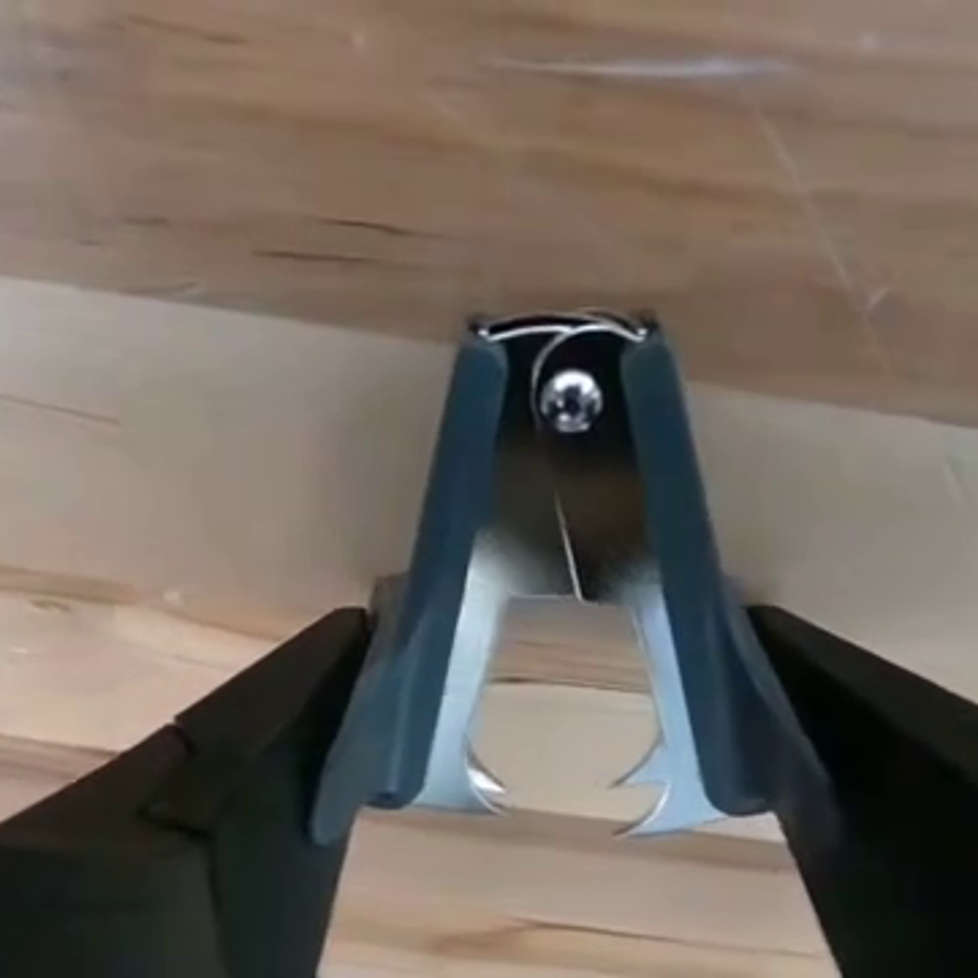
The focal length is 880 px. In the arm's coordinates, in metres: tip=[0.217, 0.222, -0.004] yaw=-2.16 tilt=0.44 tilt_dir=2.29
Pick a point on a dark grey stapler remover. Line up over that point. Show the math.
Dark grey stapler remover: at (555, 517)
Spot straight below the gripper: (570, 641)
Gap right in the picture ≈ -0.004 m
Gap up in the picture ≈ 0.029 m
Picture right, in the arm's axes = (cos(yaw), sin(yaw)) = (cos(-2.16), sin(-2.16)) = (-0.556, -0.831)
Picture up, in the arm's axes = (-sin(yaw), cos(yaw)) = (0.831, -0.556)
Move = gap right × picture right + gap up × picture up = -0.004 × (-0.556, -0.831) + 0.029 × (0.831, -0.556) = (0.026, -0.013) m
New position = tip + move = (0.217, 0.222) + (0.026, -0.013) = (0.243, 0.209) m
Length of the move = √(0.026² + (-0.013)²) = 0.029 m
Lined up before moving (within 0.02 m)? 0.029 ≥ 0.02, so no
